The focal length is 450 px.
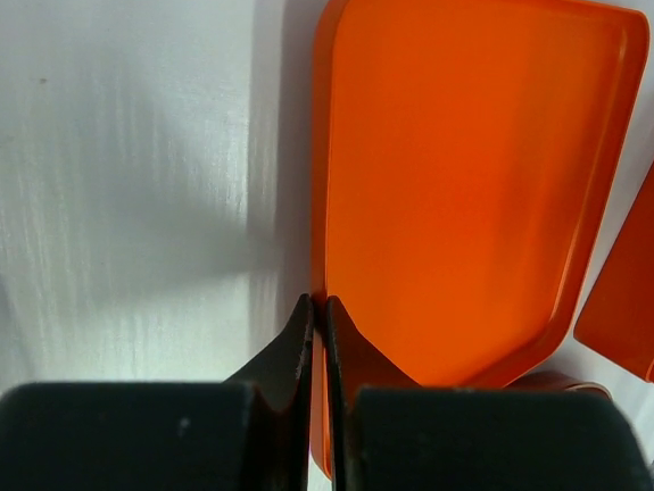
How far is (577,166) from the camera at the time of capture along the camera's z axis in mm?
236

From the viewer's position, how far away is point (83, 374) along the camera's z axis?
0.14 meters

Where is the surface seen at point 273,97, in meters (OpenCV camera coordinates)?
(-0.016, -0.045, 0.135)

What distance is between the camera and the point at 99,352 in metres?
0.14

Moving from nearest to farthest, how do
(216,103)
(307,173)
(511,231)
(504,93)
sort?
(216,103)
(307,173)
(504,93)
(511,231)

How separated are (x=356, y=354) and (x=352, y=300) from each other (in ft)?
0.27

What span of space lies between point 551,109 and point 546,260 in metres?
0.09

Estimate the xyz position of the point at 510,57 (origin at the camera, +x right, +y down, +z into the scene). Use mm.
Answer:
(72, -74, 175)

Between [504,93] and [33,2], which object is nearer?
[33,2]

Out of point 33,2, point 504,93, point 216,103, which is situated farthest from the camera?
point 504,93

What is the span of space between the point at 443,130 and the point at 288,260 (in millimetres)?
77

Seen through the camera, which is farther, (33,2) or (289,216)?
(289,216)

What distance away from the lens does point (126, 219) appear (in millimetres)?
126

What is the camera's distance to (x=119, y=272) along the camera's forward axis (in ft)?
0.43

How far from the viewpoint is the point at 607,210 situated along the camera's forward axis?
0.28 meters

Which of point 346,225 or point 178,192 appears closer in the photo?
point 178,192

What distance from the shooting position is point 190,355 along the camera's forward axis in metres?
0.16

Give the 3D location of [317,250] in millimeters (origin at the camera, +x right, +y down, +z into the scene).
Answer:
(-3, 2, 145)

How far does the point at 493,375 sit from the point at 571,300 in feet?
0.24

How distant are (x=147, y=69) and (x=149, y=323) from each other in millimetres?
77

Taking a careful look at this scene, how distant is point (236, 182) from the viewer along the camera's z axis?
0.14 metres

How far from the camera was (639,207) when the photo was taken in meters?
0.29
